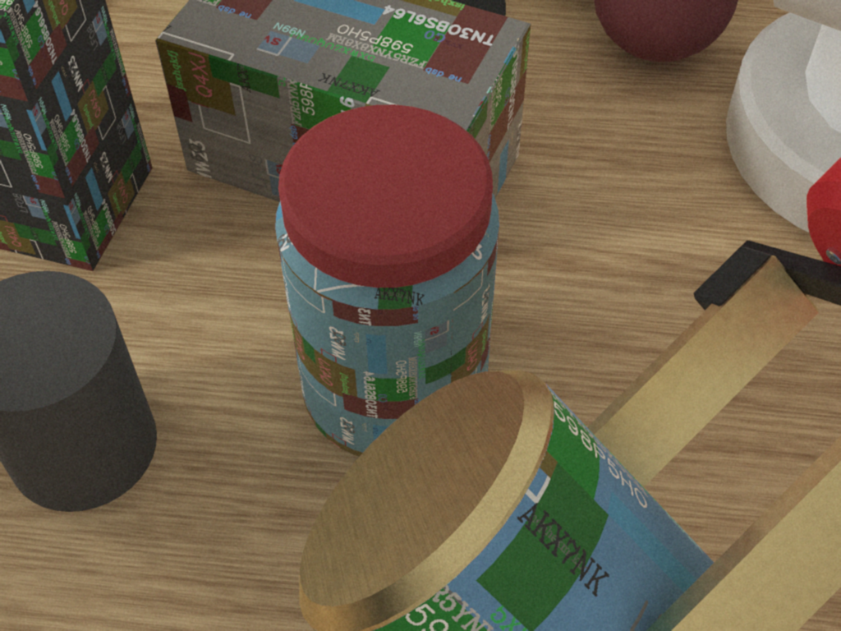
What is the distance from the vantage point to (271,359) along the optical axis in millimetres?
459

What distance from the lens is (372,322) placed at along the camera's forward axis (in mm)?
354

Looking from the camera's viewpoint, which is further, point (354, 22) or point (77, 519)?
point (354, 22)

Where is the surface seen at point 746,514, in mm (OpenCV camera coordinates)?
(118, 72, 420)

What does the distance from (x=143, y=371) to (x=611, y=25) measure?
0.260 meters

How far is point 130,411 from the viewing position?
404 mm

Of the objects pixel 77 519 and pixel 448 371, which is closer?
pixel 448 371

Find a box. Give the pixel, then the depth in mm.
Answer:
(333, 66), 446 mm

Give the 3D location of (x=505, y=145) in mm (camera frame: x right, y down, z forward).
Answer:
(36, -72, 490)

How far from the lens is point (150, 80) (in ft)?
1.809

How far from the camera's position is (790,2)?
1.461 feet

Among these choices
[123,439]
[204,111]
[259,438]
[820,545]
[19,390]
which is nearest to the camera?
[820,545]

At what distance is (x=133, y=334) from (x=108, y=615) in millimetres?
117

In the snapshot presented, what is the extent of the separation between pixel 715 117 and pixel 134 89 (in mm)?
272

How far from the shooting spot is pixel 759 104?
491mm

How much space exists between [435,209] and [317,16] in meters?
0.154

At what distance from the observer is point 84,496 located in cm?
41.4

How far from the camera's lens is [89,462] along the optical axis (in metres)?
0.399
